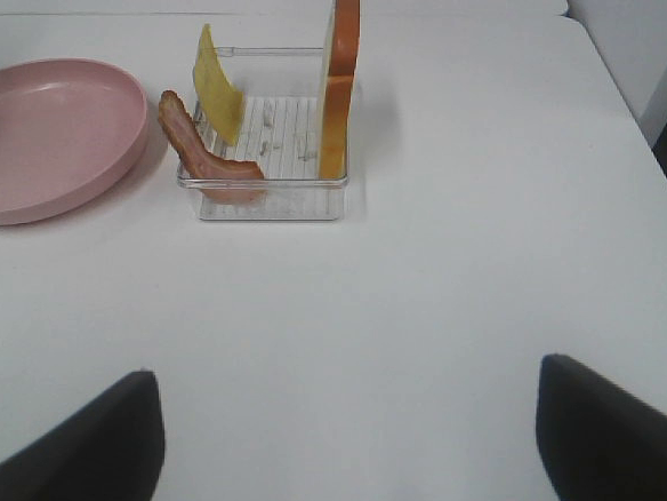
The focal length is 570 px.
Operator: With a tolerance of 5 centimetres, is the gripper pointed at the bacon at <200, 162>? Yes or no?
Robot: no
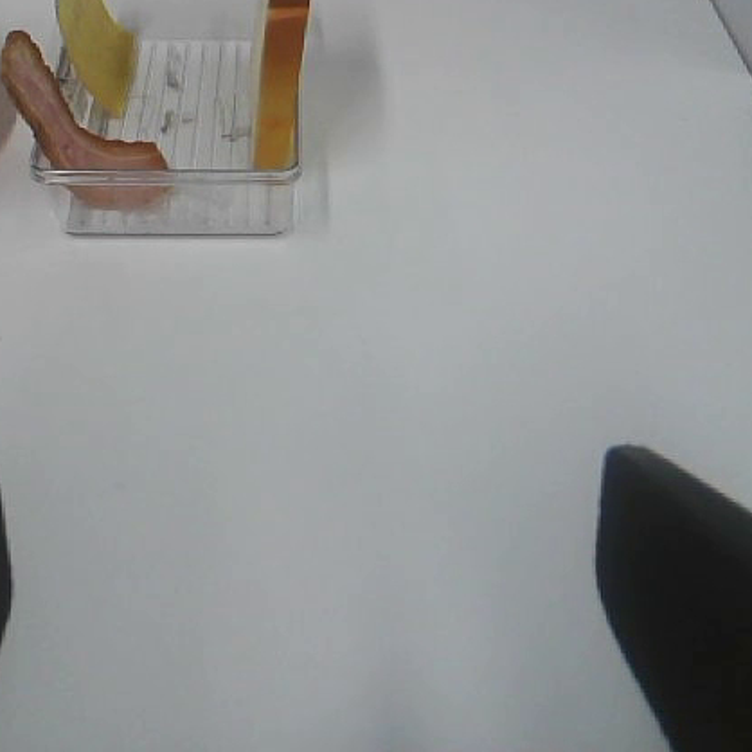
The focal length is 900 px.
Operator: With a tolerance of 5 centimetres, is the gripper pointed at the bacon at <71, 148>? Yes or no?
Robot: no
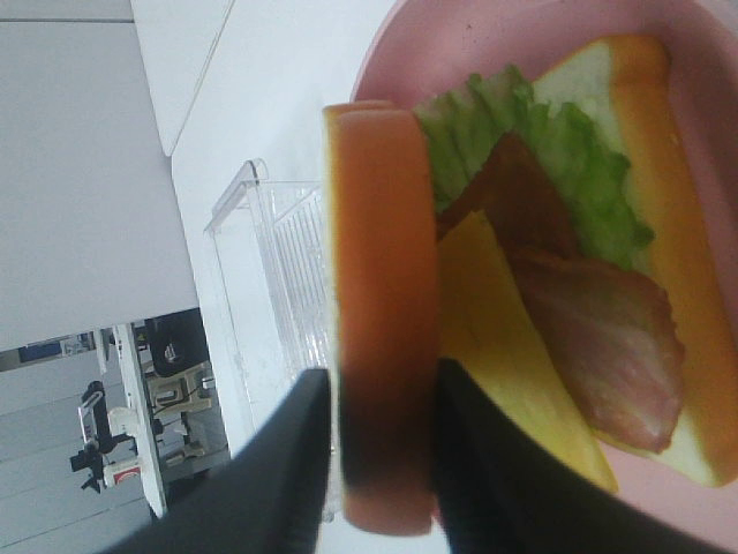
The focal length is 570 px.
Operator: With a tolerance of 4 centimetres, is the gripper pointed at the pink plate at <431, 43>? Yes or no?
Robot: no
